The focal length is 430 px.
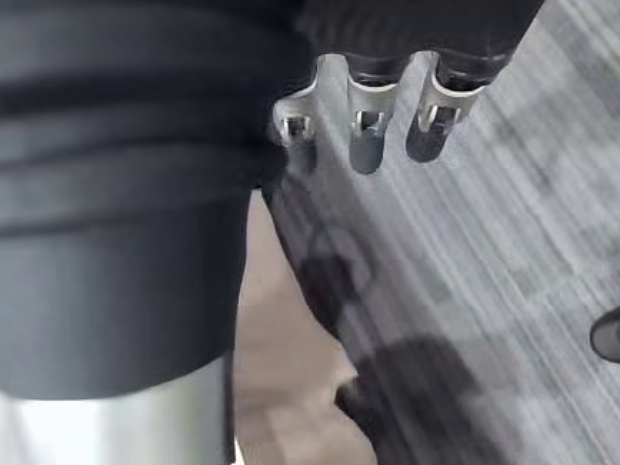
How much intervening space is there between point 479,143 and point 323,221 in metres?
0.273

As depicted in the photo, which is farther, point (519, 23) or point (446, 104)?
point (446, 104)

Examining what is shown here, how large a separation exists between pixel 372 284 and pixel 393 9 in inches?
23.79

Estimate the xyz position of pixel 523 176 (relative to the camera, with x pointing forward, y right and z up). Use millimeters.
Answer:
(575, 285, 75)

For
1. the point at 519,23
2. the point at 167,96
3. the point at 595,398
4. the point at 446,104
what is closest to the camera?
the point at 167,96

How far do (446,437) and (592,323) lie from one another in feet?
0.808

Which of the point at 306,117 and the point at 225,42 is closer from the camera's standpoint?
the point at 225,42

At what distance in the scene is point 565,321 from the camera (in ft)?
1.750

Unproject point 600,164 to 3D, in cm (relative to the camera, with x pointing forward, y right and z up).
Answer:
(52.9, 35.8, 8.3)

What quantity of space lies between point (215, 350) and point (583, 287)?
0.585m

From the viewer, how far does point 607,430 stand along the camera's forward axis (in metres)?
0.498

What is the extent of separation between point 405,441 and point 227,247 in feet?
2.159

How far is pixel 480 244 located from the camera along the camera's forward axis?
595 millimetres

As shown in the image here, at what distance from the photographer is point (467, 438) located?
1.892ft

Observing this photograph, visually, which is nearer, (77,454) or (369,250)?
(77,454)

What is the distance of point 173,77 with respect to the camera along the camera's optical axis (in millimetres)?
48

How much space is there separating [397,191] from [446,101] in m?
0.503

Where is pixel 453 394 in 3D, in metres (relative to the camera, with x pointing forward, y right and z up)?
(0.593, 0.202, -0.228)

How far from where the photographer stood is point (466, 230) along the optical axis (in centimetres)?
60.8

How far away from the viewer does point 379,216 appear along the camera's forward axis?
68.1 centimetres

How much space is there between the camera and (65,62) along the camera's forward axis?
0.143 ft

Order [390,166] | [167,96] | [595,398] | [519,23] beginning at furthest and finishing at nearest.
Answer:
1. [390,166]
2. [595,398]
3. [519,23]
4. [167,96]

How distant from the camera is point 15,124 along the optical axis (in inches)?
1.78
